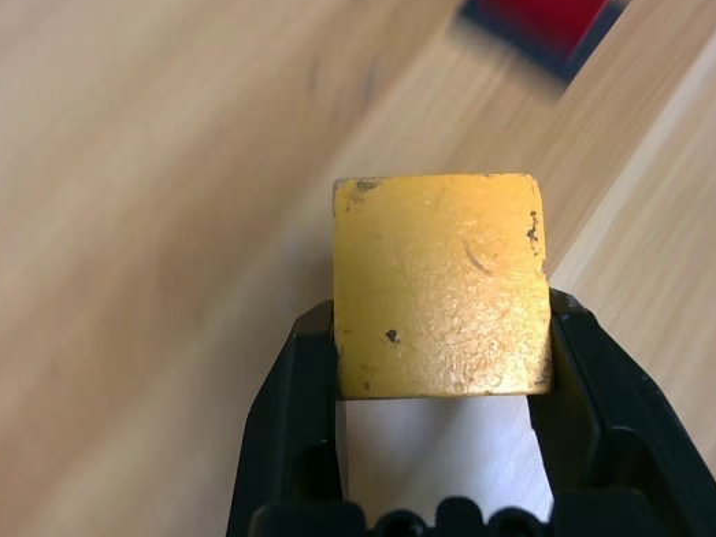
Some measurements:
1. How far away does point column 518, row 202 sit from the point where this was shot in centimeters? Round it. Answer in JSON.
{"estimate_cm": 10}
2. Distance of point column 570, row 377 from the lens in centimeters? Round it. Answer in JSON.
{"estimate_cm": 9}
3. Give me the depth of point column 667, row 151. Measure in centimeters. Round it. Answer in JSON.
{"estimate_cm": 18}
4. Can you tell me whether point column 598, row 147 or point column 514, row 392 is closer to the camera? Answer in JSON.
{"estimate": "point column 514, row 392"}
